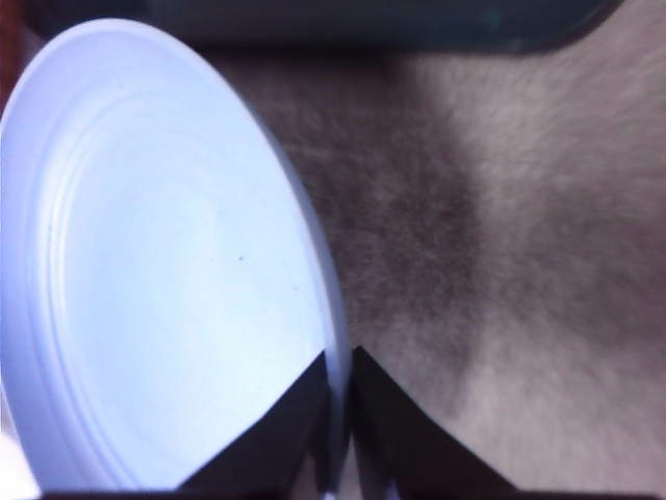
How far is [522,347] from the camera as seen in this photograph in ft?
0.430

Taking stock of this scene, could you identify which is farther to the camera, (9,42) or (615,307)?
(9,42)

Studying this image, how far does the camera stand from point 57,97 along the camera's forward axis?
16.8cm

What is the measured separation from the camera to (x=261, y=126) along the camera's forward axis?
0.099 meters

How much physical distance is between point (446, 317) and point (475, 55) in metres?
0.075

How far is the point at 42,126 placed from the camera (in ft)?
0.591

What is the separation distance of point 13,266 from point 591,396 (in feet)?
0.763

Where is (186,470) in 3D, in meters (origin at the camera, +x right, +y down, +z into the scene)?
(-0.056, 0.080, 0.171)

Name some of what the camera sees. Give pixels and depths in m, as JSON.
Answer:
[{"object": "plate", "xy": [157, 270], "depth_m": 0.175}]

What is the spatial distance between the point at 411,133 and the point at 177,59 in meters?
0.069

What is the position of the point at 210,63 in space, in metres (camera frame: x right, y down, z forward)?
(-0.051, -0.072, 0.184)

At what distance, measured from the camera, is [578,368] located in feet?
0.409

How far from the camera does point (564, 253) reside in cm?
12.4

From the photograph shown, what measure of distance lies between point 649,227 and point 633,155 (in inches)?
0.70

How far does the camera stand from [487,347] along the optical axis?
0.136m

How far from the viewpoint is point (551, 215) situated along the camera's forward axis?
125 mm

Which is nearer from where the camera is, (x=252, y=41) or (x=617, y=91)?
(x=617, y=91)

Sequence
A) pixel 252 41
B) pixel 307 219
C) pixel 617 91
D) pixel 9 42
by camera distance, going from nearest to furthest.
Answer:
1. pixel 307 219
2. pixel 617 91
3. pixel 252 41
4. pixel 9 42
